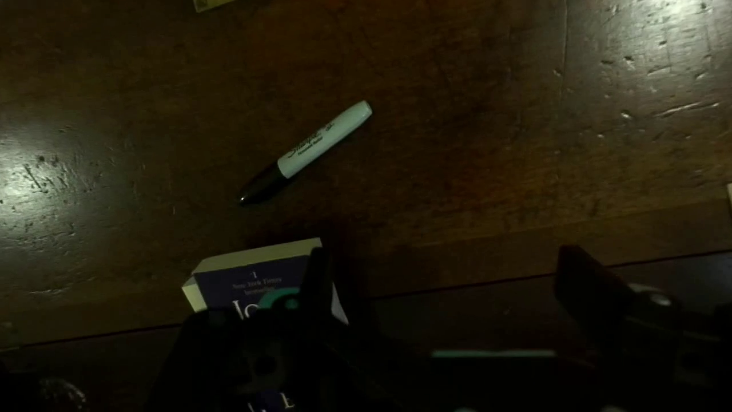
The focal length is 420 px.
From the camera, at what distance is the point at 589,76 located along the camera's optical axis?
286mm

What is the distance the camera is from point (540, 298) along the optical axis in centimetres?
34.1

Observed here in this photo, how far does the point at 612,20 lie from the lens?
0.274 meters

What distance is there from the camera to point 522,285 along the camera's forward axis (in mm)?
341

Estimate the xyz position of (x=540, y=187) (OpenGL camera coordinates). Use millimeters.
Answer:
(129, 16, -315)

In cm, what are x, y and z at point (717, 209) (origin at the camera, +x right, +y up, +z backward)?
(24.4, 0.0, -29.4)

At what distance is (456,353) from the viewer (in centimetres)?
37.3

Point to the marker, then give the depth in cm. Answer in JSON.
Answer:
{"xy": [311, 148], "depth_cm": 33.1}

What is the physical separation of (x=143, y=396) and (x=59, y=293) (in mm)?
146

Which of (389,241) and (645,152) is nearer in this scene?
(645,152)

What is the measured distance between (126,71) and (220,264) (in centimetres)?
18.5

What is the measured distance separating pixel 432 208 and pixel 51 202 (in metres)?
0.377

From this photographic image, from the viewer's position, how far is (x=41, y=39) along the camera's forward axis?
0.367 metres

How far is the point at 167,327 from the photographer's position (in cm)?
43.1

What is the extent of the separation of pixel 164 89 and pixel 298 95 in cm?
11.9

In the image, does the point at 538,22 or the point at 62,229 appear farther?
the point at 62,229

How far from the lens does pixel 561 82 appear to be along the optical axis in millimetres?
292

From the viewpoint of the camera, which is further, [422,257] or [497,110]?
[422,257]
